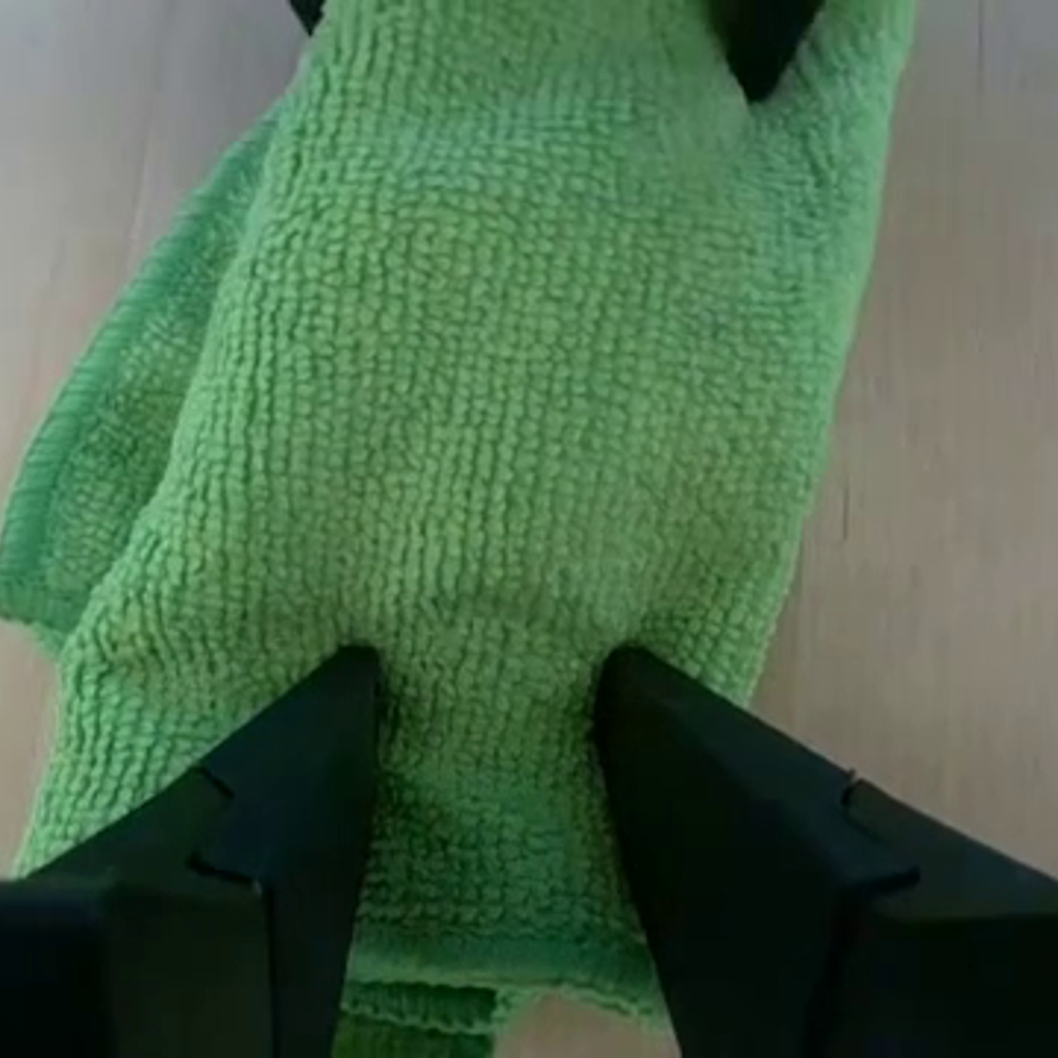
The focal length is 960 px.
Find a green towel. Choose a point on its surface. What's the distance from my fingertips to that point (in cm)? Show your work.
Where the fingertips would meet: pixel (500, 704), depth: about 11.0 cm
Green towel: pixel (433, 436), depth: about 10.3 cm
Ahead = object depth - fingertip depth = 10.3 - 11.0 = -0.7 cm
Right of the fingertips: about -0.8 cm
Down from the fingertips: about -3.0 cm
Distance = sqrt(ahead^2 + right^2 + down^2) = sqrt((-0.7)^2 + (-0.8)^2 + (-3.0)^2) = 3.2 cm
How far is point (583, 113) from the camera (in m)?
0.105
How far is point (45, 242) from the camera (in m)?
0.116
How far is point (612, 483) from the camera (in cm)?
10.1
